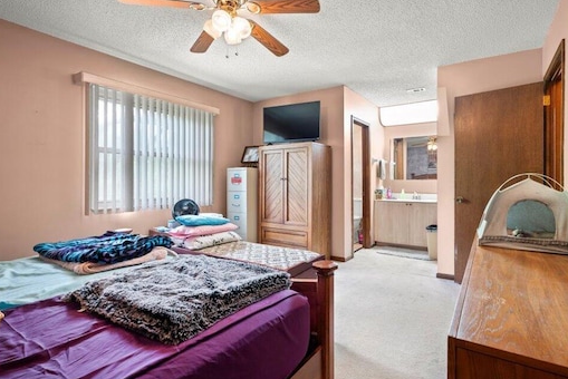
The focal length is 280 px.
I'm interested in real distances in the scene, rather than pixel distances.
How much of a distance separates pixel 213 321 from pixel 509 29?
10.6 ft

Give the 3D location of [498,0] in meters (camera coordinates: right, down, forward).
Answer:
(1.64, -1.45, 1.95)

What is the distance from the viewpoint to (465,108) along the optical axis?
9.12 feet

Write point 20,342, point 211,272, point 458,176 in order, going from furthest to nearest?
point 458,176 → point 211,272 → point 20,342

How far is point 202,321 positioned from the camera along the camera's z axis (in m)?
1.10

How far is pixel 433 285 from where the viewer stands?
3028 millimetres

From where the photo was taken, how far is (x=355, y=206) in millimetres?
4571

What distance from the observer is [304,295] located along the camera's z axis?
5.10 feet

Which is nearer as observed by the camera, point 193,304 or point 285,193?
point 193,304

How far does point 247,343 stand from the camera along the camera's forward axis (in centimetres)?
108

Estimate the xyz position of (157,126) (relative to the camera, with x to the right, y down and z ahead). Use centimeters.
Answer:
(-152, -78, 361)

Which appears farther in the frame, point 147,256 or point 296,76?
point 296,76

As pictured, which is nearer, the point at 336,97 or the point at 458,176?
the point at 458,176

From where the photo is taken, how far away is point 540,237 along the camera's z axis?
1390 mm

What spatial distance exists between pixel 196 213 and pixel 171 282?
2333mm

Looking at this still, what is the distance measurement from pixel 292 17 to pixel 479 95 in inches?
80.2

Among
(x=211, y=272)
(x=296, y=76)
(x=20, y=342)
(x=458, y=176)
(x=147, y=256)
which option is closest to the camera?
(x=20, y=342)

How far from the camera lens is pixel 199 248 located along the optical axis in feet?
9.23

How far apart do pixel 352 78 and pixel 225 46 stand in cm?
171

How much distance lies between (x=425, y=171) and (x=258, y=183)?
121 inches

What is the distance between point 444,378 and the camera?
1.65 m

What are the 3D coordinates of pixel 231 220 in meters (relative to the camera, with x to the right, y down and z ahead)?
(-0.76, 0.45, 4.39)

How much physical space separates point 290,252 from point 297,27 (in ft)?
6.67
